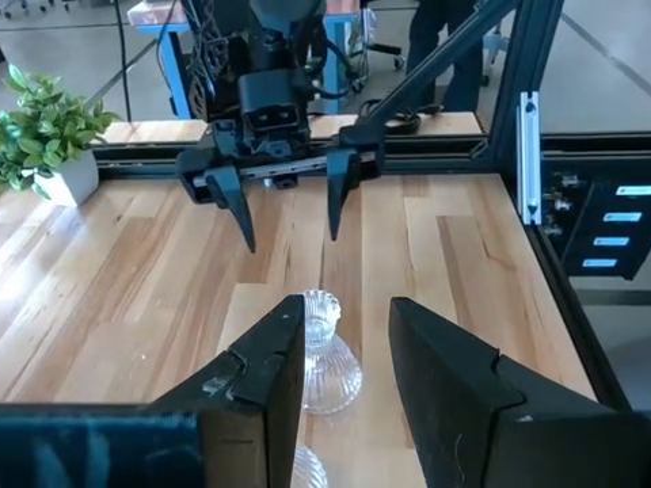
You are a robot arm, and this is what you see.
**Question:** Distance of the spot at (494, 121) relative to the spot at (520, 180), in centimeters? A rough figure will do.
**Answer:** 9 centimeters

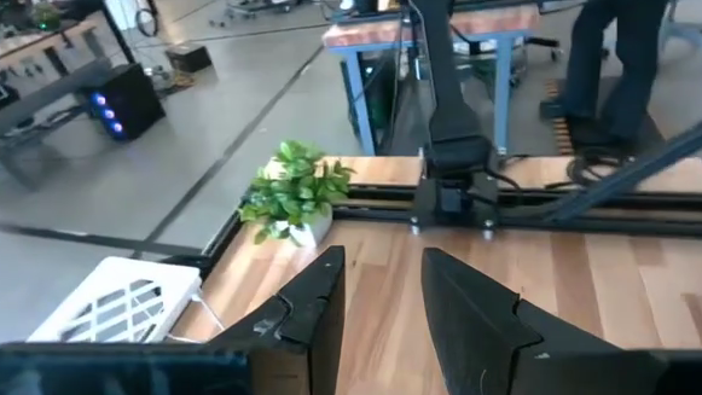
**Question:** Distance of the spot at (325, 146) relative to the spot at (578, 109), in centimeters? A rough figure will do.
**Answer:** 149 centimeters

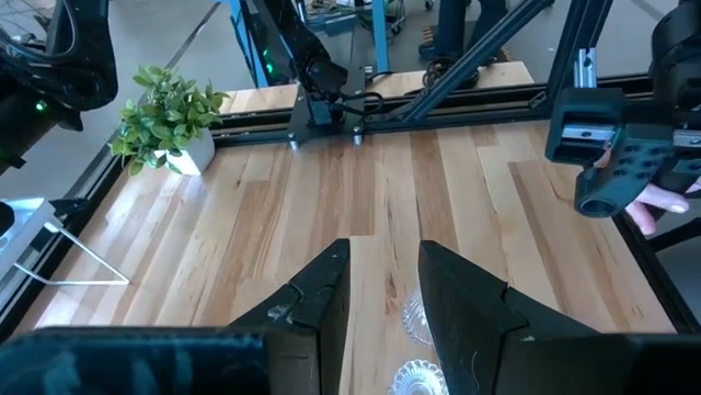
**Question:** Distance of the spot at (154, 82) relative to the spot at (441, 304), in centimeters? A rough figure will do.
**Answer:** 52 centimeters

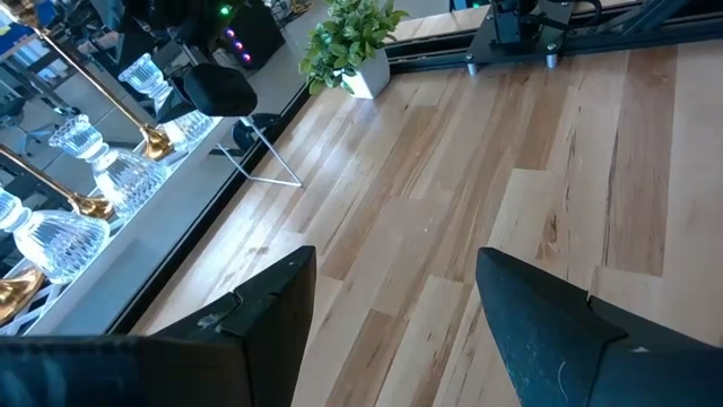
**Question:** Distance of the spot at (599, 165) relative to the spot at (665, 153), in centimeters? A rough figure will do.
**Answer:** 6 centimeters

